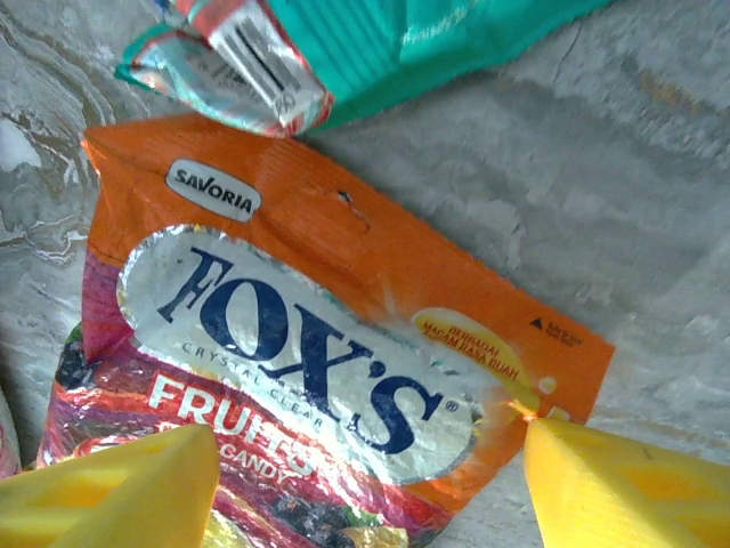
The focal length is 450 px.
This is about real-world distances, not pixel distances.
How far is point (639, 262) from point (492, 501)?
7.9cm

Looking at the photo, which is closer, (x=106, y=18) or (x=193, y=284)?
(x=193, y=284)

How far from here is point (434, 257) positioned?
103 millimetres

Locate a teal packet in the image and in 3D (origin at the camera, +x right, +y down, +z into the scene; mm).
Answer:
(456, 34), at (15, -41, 75)

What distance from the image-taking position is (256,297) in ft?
0.325

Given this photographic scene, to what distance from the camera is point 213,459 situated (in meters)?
0.093

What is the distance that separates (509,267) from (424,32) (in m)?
0.057

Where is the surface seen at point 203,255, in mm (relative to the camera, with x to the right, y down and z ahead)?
(-37, -4, 100)

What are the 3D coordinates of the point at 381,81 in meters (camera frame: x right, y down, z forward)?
(0.003, -0.035, 0.081)

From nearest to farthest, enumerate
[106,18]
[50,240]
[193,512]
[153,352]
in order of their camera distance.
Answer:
[193,512] → [153,352] → [106,18] → [50,240]

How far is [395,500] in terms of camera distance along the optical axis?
0.102 metres

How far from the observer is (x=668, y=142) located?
88 mm

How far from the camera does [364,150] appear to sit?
110 mm

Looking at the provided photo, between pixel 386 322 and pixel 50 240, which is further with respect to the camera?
pixel 50 240

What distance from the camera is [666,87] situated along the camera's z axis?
8.6 cm

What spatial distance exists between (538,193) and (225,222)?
7.1cm

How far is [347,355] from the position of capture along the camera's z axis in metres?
0.097

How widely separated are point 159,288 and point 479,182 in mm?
78
